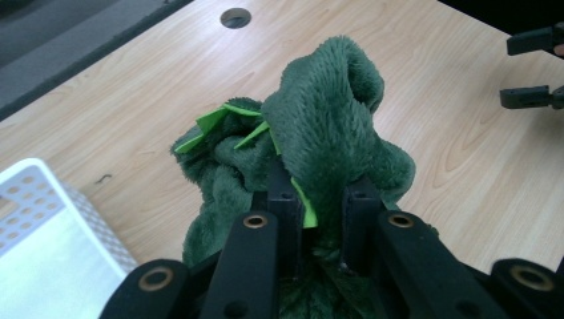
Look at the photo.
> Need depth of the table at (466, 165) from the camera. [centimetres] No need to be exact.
Approximately 34 centimetres.
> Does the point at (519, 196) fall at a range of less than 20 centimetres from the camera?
No.
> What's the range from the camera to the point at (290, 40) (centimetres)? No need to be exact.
Depth: 43 centimetres.
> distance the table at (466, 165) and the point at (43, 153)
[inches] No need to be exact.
It's about 20 inches.
